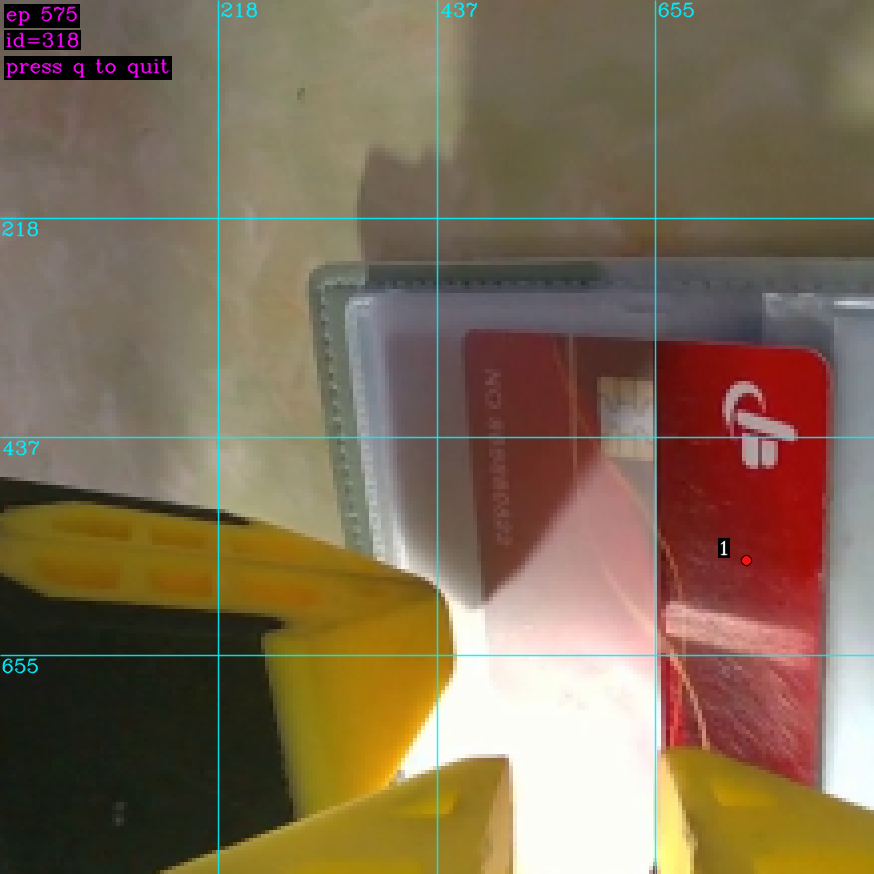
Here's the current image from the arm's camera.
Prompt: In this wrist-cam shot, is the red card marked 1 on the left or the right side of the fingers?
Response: Right!

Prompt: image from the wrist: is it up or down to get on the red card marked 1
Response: Up from the camera's view.

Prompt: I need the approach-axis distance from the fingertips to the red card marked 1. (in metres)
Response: 0.027 meters.

